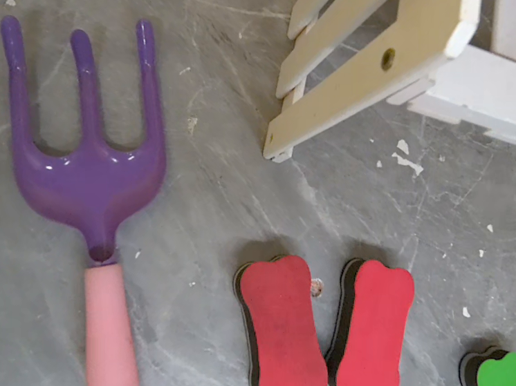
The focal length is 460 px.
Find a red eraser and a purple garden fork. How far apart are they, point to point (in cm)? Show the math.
Red eraser: at (272, 286), depth ≈ 24.3 cm
Purple garden fork: at (88, 188), depth ≈ 23.1 cm
Offset in the image plane ≈ 10.4 cm
Depth offset = 24.3 − 23.1 = 1.2 cm
Total distance = √(offset in the image plane² + depth offset²) = √(10.4² + 1.2²) = 10.5 cm
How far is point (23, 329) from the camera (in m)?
0.22
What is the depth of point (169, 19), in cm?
26.5
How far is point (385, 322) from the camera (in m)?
0.26
